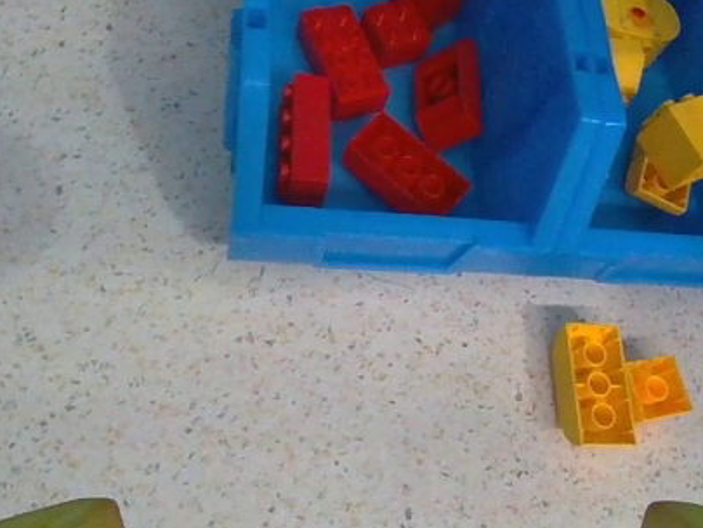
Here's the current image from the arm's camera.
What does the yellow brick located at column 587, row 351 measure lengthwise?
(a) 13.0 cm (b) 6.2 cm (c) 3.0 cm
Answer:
(b) 6.2 cm
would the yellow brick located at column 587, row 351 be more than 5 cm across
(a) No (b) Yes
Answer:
(a) No
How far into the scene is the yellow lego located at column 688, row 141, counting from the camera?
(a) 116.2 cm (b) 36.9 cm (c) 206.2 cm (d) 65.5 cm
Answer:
(b) 36.9 cm
